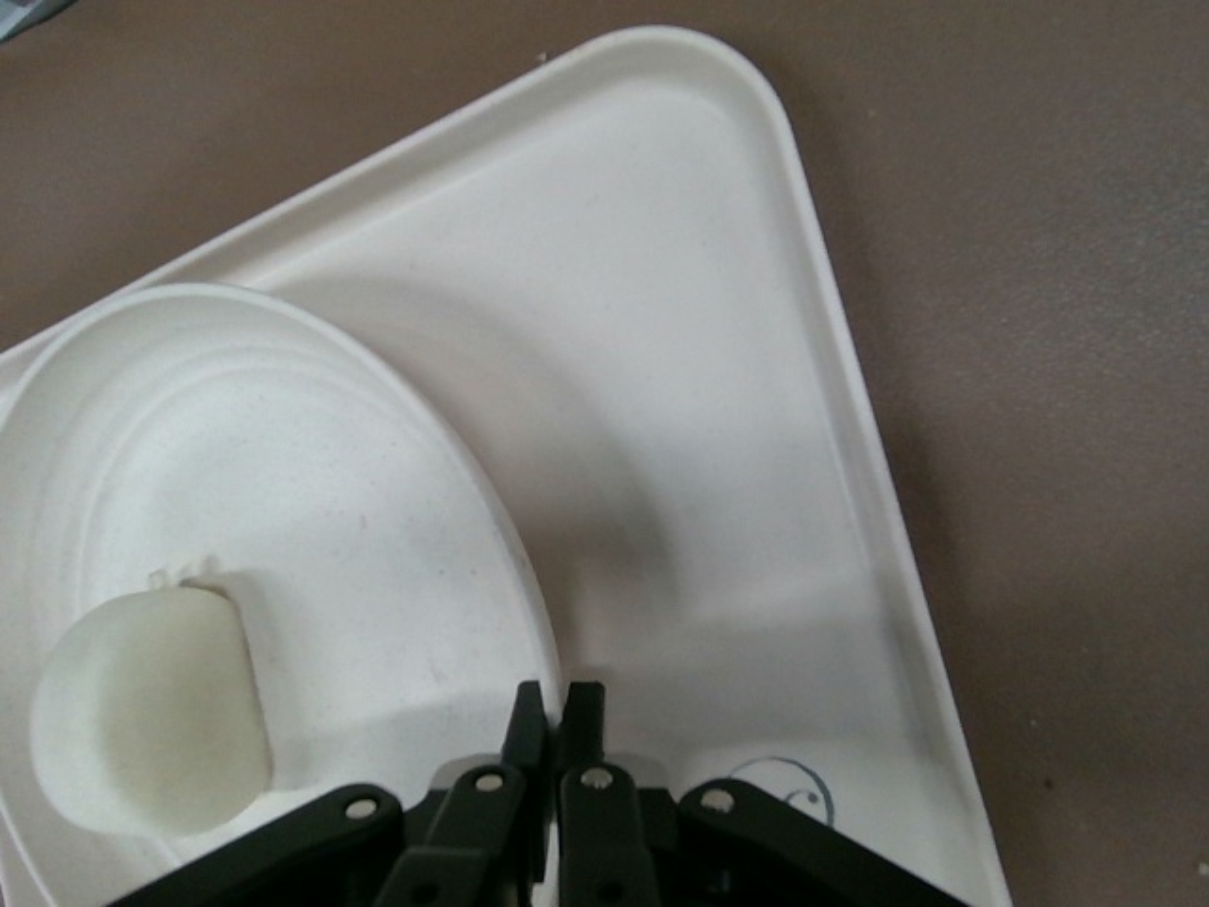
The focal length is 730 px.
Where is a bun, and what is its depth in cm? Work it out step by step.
Position in the image: (153, 709)
Opposite edges: (119, 598), (167, 837)
Size in the image = sqrt((167 - 119)^2 + (837 - 598)^2) = 244 px
Physical size: about 6.0 cm
Distance from the camera = focal length * physical size / size in the image = 730 * 6.0 / 244 = 18.0 cm
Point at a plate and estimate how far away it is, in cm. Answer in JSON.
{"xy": [340, 511], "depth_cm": 18.9}
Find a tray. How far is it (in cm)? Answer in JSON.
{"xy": [682, 341], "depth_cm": 16.0}
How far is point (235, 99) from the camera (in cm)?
21.1
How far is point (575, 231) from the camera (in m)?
0.167
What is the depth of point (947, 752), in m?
0.145
